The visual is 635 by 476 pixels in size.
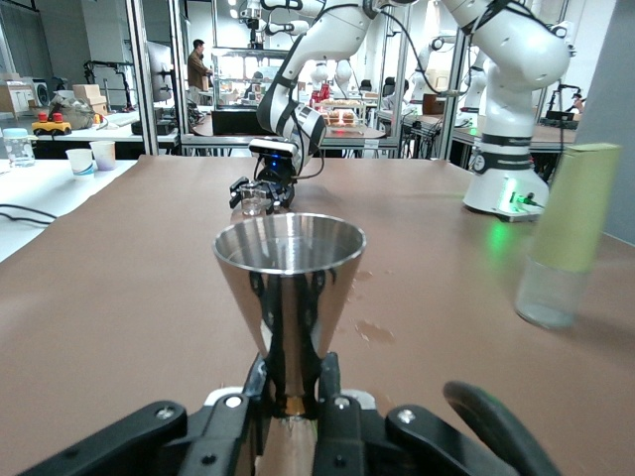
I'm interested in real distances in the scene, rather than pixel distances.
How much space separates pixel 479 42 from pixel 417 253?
1.649 ft

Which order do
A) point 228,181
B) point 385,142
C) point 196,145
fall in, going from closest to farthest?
1. point 228,181
2. point 196,145
3. point 385,142

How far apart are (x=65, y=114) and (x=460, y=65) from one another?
1.944 m

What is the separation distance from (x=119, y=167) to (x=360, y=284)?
3.560ft

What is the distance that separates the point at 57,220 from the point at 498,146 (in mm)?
991

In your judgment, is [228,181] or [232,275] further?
[228,181]

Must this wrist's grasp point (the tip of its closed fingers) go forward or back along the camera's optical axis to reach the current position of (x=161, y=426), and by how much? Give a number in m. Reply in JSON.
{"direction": "back", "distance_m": 0.060}

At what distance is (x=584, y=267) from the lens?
0.477m

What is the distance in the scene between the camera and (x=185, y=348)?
0.442 metres

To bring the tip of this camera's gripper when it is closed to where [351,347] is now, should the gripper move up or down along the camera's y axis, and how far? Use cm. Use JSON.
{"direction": "down", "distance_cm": 6.3}

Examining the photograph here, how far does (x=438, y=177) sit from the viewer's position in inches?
51.61

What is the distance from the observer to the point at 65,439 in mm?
327

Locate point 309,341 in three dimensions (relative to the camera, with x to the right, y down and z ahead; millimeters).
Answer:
(-4, 30, 117)

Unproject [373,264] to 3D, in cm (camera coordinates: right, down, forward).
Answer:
(9.2, 3.8, 66.9)

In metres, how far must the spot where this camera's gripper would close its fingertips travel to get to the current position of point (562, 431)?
0.323

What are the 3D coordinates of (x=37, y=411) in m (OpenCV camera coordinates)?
(-0.262, 0.156, 0.353)

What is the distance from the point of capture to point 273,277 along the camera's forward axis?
0.332 feet

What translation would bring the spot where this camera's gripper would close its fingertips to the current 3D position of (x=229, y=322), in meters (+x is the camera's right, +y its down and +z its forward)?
(-0.106, 0.041, 0.329)

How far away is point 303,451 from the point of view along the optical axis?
0.438ft

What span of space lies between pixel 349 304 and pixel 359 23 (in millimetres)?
638

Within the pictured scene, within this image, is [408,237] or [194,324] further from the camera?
[408,237]

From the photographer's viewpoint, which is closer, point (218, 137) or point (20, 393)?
point (20, 393)

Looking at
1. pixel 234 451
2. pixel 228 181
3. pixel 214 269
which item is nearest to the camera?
pixel 234 451

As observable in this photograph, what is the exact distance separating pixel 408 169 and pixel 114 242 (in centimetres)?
103.5

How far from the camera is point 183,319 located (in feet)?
1.621

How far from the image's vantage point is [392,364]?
1.414 ft

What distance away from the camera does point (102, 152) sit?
124.5 centimetres
